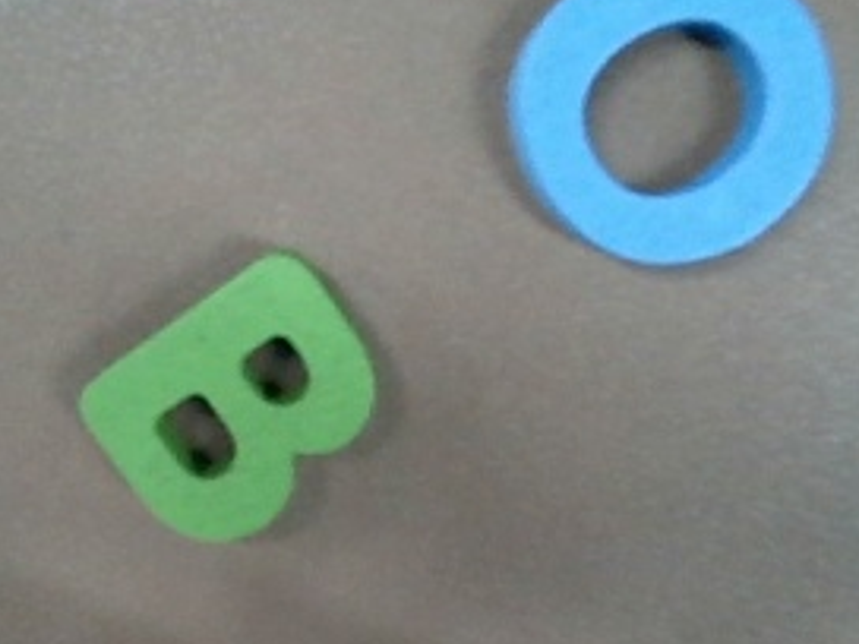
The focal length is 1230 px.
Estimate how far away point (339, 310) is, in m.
0.142
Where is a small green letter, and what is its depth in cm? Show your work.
Position in the image: (260, 380)
Opposite edges: (132, 485), (353, 327)
Apparent size = √((353 − 132)² + (485 − 327)²) = 272 px
True size ≈ 3.1 cm
Depth = focal length × true size ÷ apparent size = 1230 × 3.1 ÷ 272 = 14.0 cm
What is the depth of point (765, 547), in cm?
14.5
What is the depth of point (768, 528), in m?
0.144
